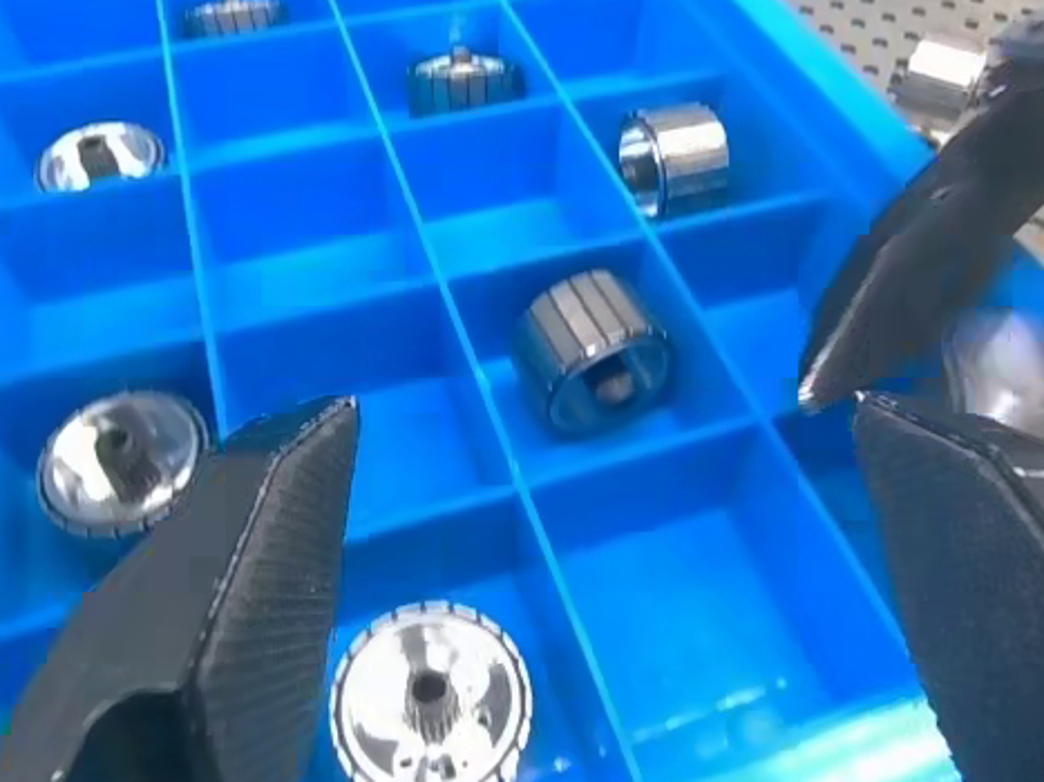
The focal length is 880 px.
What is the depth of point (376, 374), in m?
0.211
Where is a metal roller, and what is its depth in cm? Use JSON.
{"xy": [589, 351], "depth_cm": 19.0}
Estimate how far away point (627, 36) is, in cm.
29.2
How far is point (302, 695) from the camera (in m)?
0.080
